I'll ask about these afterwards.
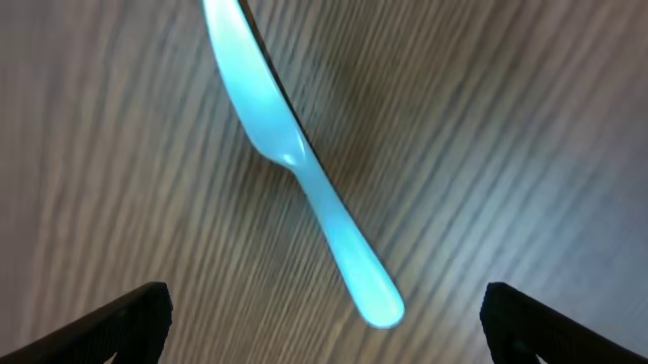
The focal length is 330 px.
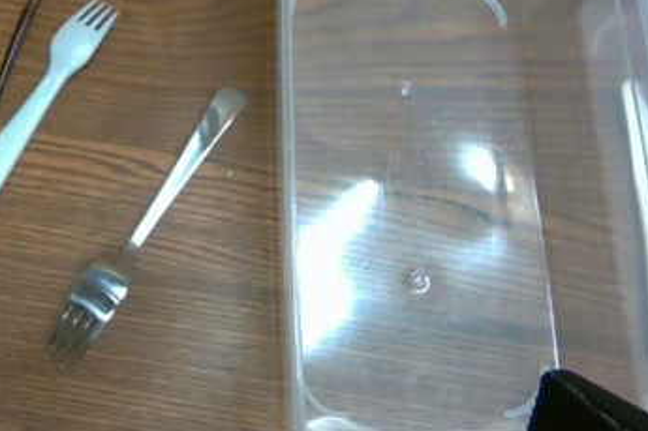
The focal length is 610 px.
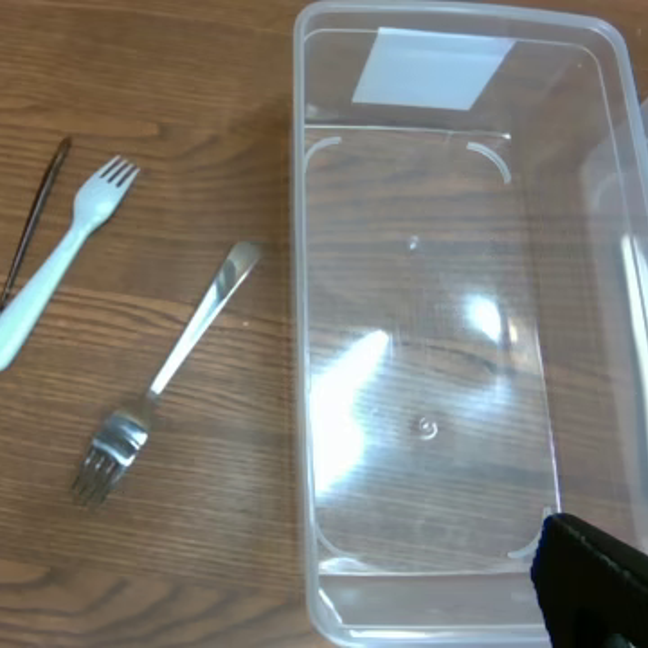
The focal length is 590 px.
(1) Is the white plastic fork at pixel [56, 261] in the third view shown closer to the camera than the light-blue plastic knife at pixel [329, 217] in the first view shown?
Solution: No
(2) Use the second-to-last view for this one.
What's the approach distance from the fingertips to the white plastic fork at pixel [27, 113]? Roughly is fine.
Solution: 27 cm
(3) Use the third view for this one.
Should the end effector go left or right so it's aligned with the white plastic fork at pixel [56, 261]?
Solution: Left
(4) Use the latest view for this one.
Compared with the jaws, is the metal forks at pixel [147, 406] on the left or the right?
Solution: Left
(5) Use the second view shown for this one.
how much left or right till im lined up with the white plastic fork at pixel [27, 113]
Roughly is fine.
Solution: 12 cm to the left
